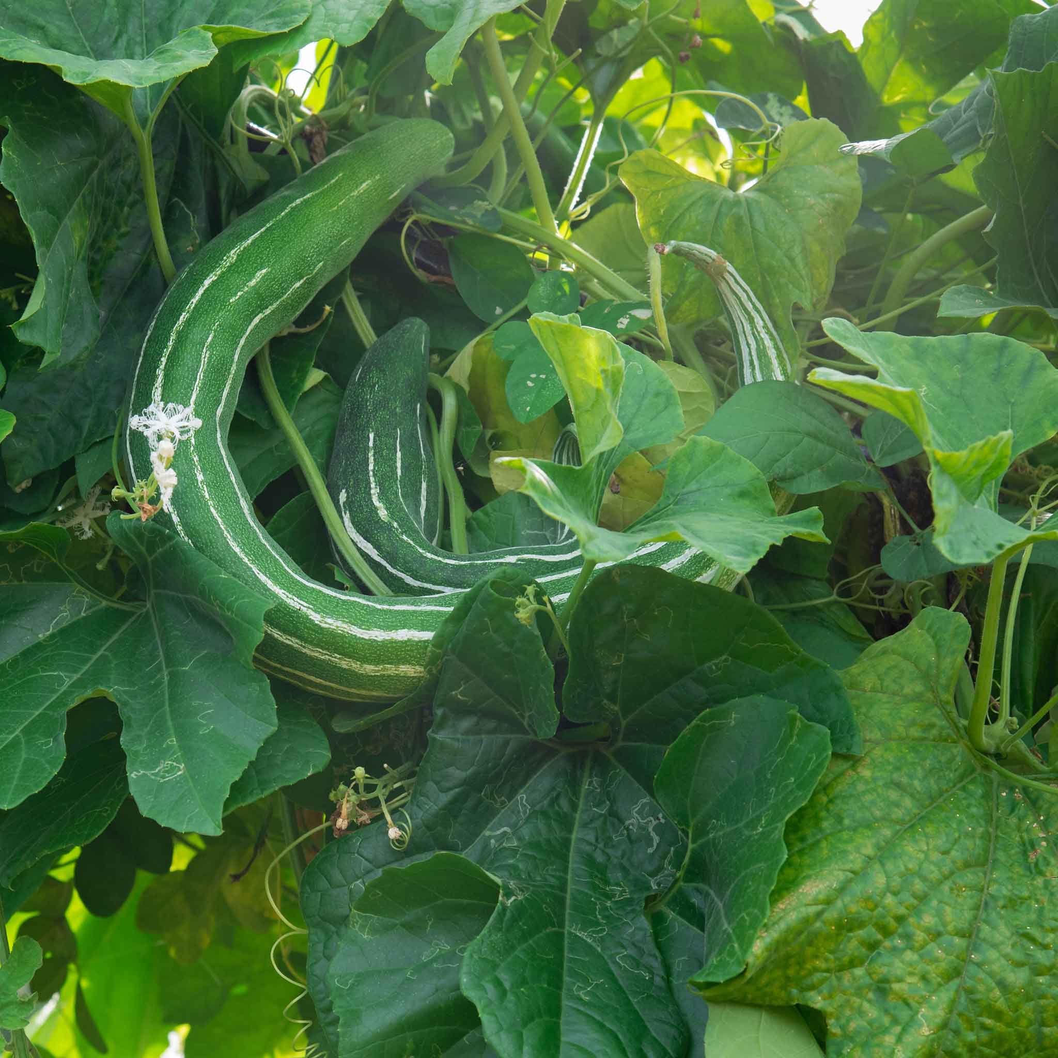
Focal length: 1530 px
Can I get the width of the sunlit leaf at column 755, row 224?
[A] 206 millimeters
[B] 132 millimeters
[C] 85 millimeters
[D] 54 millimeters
B
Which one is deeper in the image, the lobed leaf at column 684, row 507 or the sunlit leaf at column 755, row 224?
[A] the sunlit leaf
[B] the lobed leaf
A
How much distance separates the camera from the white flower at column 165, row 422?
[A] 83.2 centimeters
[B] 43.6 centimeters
A
